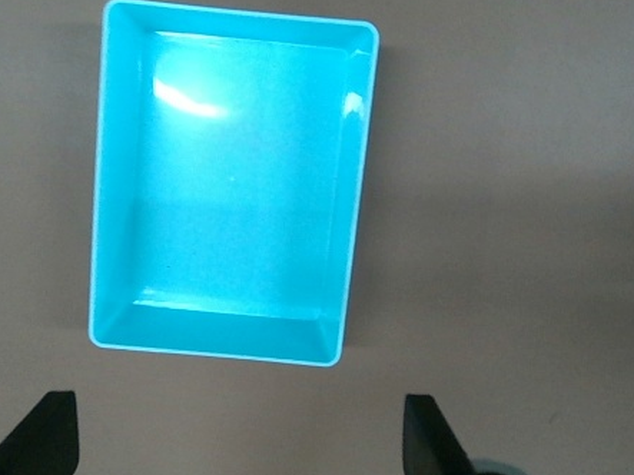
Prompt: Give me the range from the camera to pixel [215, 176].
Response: 59.4 cm

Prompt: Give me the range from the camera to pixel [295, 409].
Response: 65.4 cm

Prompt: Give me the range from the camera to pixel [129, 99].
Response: 54.2 cm

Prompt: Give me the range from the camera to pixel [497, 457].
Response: 68.8 cm

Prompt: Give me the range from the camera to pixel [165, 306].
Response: 61.6 cm

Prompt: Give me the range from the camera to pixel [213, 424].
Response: 64.8 cm

